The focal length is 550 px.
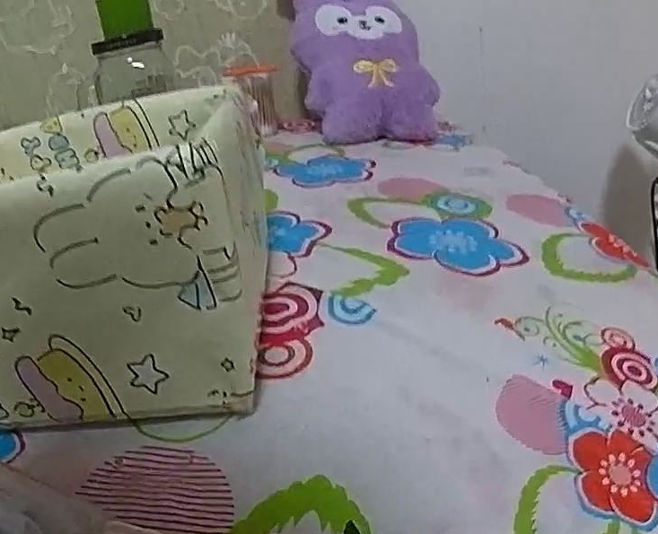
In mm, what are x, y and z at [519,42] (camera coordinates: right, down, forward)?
(257, -310, 668)

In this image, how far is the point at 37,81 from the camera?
59.7 cm

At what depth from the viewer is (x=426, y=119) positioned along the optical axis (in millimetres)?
544

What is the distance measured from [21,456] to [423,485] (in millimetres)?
145

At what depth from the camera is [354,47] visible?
0.535m

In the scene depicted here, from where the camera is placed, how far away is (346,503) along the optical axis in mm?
153

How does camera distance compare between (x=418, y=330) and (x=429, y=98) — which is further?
(x=429, y=98)

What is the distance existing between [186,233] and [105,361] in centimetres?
5.5

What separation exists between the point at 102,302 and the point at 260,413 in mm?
69

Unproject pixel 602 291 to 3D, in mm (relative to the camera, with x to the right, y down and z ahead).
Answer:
(145, 4, 268)

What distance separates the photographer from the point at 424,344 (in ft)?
0.742

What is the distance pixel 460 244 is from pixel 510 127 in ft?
1.548

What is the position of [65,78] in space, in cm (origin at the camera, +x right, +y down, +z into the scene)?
(-30.2, -25.1, 60.3)

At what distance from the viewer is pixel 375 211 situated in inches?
14.46

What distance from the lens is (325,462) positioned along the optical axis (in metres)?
0.168

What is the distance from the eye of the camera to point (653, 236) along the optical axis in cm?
64.3

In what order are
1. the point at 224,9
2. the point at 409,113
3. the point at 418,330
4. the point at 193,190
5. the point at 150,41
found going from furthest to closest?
the point at 224,9 > the point at 409,113 > the point at 150,41 > the point at 418,330 > the point at 193,190

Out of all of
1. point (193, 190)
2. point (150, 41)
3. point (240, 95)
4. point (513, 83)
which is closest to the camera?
point (193, 190)

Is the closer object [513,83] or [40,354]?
[40,354]

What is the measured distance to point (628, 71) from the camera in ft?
2.281

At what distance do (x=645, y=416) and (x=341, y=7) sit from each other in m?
0.516

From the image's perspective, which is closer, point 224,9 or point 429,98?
point 429,98

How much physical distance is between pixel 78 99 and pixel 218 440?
581mm
